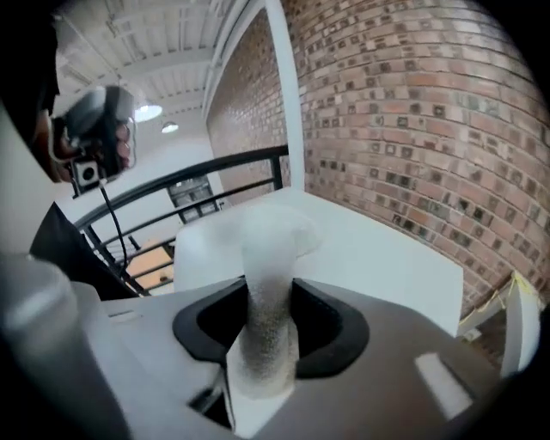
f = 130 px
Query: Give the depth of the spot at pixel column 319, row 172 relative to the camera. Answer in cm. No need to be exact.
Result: 81 centimetres or so.
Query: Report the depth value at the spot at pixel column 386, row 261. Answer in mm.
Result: That's 234 millimetres.
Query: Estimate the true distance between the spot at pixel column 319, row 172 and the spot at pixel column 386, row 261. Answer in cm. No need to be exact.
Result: Looks like 70 centimetres.
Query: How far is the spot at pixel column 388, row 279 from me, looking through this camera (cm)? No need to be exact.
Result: The spot at pixel column 388, row 279 sits about 20 centimetres away.
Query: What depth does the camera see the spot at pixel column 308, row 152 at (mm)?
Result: 811 millimetres from the camera.
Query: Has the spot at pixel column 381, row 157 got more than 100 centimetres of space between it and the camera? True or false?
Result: false
